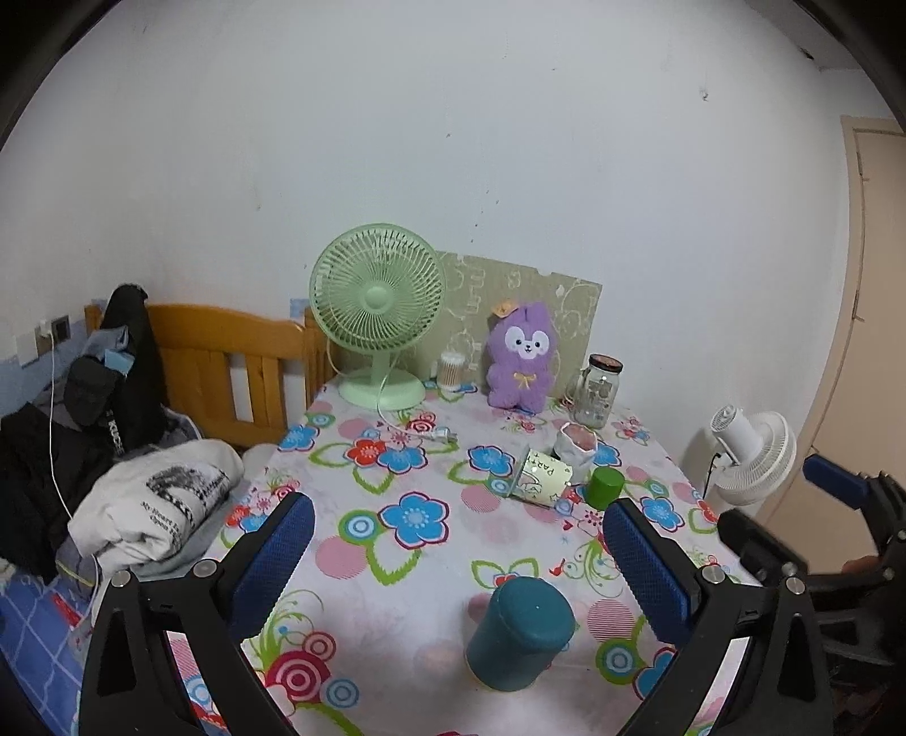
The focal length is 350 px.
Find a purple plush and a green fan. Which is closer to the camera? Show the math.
Purple plush: pixel (524, 338), depth ~ 68.4 cm
Green fan: pixel (375, 290), depth ~ 49.4 cm
Compare the depths: 49.4 < 68.4
Closer to the camera: green fan
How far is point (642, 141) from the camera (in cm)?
55.8
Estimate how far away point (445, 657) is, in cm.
24.0
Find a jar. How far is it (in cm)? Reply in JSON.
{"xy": [599, 381], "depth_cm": 65.7}
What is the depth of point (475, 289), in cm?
71.6
